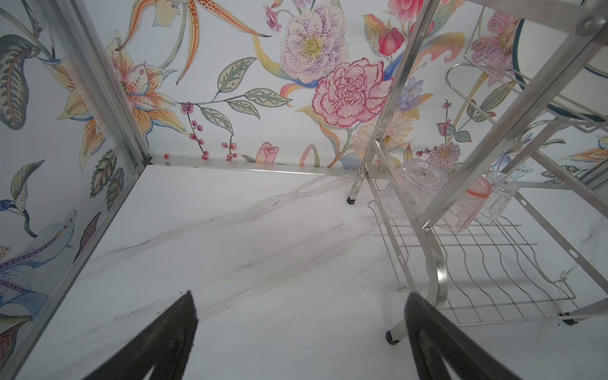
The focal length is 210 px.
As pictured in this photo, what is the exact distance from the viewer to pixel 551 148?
570 mm

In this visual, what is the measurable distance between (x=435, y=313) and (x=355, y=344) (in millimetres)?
258

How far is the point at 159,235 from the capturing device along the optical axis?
0.345 metres

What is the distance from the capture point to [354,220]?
0.421m

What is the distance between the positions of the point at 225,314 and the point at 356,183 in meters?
0.297

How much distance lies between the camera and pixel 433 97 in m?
0.454

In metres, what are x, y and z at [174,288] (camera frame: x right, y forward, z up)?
(-0.177, 0.298, -0.135)

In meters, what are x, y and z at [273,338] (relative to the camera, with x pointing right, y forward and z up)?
(-0.035, 0.277, -0.186)

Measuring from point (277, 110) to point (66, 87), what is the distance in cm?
32.8

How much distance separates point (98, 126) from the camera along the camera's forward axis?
1.247 ft

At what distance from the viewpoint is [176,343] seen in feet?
0.265

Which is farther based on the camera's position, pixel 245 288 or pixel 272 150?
pixel 272 150

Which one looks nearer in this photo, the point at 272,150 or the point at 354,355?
the point at 354,355

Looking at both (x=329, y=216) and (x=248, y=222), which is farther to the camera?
(x=329, y=216)

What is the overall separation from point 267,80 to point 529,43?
0.492m

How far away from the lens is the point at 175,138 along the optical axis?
463 mm

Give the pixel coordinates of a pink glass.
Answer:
(467, 211)

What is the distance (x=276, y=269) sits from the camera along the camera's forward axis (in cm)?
33.5
